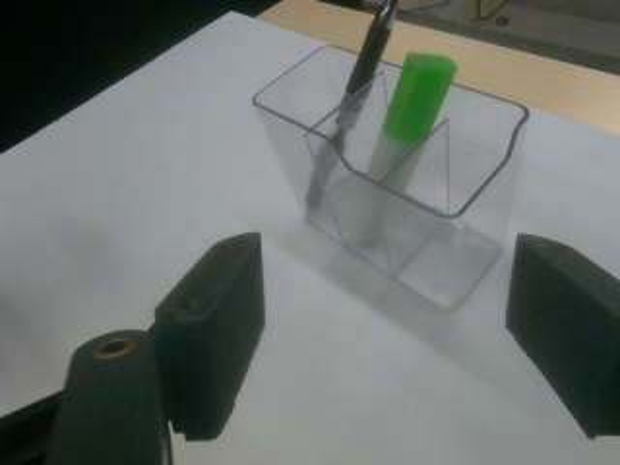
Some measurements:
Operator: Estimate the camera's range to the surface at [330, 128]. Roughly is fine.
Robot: 0.22 m.
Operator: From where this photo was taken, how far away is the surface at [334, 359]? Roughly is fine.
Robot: 0.24 m.
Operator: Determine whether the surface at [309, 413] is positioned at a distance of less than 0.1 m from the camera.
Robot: No.
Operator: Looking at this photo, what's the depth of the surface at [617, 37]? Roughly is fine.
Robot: 1.38 m.
